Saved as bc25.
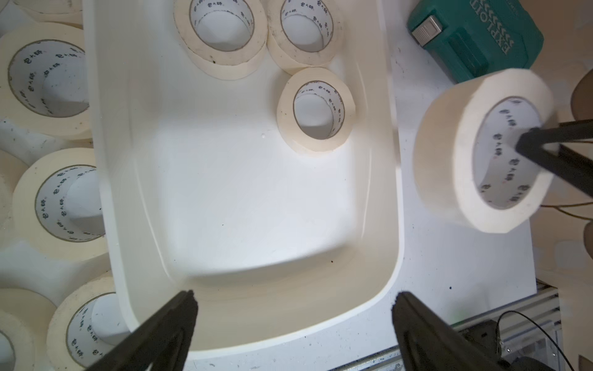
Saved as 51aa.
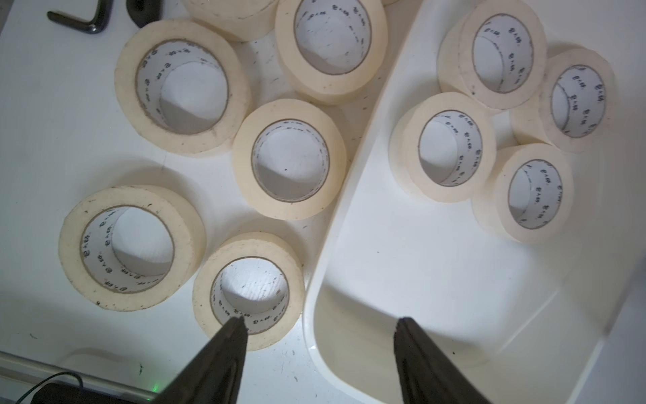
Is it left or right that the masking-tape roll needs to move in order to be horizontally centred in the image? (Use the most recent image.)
Right.
